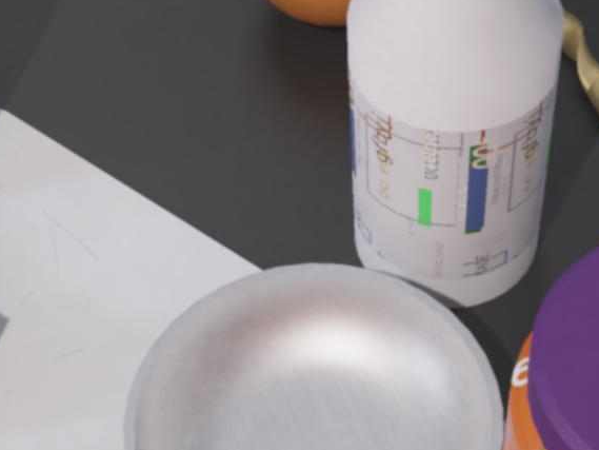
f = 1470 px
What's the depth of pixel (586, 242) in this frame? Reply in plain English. Its depth is about 465 mm.
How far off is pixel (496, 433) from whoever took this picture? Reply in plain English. Its depth is about 392 mm.
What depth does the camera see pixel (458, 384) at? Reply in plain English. 416 mm or so.
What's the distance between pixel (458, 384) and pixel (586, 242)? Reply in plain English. ~78 mm
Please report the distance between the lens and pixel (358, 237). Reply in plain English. Approximately 459 mm.
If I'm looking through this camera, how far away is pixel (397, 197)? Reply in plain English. Estimated at 417 mm.
